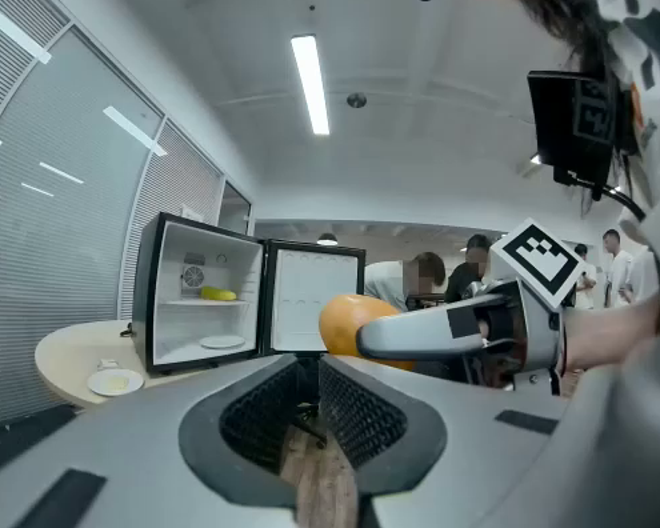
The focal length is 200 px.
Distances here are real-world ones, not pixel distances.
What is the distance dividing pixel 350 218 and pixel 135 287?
269.5 cm

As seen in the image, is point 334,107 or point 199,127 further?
point 334,107

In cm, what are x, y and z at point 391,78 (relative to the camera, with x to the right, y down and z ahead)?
(81.9, -225.8, 188.7)

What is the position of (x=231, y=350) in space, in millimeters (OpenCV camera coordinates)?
(-344, 312, 637)

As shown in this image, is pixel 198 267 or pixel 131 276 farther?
pixel 131 276

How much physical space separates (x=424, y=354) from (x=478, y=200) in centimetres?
366.7

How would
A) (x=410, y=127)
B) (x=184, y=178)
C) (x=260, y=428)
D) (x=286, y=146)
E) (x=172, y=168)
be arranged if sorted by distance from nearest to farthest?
1. (x=260, y=428)
2. (x=172, y=168)
3. (x=184, y=178)
4. (x=410, y=127)
5. (x=286, y=146)

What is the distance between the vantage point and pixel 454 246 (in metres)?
3.983

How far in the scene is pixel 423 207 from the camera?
2844 millimetres

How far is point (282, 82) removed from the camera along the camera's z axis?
1.941 metres

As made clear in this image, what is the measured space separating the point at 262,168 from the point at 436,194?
2.924m

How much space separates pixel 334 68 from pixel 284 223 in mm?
2294

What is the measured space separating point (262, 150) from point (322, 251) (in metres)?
3.302

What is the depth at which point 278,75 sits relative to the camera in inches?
72.61

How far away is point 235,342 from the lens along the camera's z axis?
67.6 centimetres

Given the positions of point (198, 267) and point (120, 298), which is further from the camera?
point (120, 298)

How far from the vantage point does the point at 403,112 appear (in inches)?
96.78

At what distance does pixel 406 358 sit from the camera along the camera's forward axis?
113 millimetres

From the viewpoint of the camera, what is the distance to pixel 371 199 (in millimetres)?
2923

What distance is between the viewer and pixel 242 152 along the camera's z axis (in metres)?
2.573

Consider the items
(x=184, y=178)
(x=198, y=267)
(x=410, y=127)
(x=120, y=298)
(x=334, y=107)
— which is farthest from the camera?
(x=410, y=127)

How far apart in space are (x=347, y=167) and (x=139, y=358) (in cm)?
328.0

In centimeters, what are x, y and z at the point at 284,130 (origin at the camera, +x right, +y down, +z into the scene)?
(-69.1, -216.3, 279.1)
